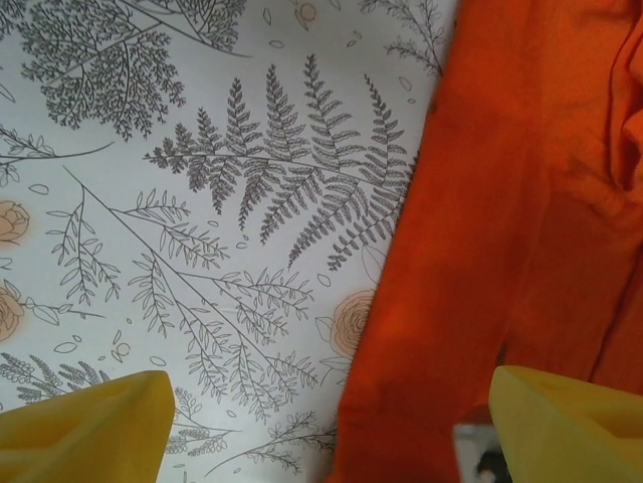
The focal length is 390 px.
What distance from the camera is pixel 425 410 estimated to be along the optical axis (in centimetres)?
22.6

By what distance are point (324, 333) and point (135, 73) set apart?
15.2 centimetres

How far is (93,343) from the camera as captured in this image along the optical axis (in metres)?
0.18

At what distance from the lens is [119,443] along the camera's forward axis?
7.1cm

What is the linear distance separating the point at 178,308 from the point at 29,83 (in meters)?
0.11

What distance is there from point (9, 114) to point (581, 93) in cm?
29.3

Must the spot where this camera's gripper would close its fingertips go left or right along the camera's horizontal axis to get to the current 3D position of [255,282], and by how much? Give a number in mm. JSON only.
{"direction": "left", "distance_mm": 36}

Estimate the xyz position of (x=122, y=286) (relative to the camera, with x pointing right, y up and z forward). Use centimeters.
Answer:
(-9.3, -2.0, 17.7)

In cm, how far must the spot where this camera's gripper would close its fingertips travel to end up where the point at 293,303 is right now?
11.0

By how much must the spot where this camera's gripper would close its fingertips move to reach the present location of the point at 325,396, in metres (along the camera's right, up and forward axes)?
(-0.002, -0.051, 0.123)

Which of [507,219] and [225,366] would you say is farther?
[507,219]

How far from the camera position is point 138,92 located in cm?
16.7

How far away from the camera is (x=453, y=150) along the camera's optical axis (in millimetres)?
209

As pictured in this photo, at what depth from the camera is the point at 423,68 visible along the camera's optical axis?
20.3 cm

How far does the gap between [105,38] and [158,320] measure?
124 millimetres

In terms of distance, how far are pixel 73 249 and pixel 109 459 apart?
12.9 centimetres

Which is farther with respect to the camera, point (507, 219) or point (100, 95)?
point (507, 219)

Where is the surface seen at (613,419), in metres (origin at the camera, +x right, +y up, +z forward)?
(0.052, -0.032, 0.070)

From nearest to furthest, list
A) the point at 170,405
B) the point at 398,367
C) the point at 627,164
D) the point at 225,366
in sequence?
the point at 170,405 → the point at 225,366 → the point at 398,367 → the point at 627,164

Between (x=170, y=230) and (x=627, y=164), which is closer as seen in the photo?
(x=170, y=230)

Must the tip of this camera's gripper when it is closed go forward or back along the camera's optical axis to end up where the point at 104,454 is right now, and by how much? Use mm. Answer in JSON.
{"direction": "back", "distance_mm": 27}

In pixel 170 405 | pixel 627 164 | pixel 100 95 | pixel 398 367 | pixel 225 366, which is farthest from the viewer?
pixel 627 164

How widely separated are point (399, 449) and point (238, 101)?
0.20 metres

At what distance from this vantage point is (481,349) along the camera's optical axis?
0.23 m

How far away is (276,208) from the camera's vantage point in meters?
0.19

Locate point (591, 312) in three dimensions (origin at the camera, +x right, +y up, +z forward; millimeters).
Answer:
(179, -47, 260)

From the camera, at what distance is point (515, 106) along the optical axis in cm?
21.5
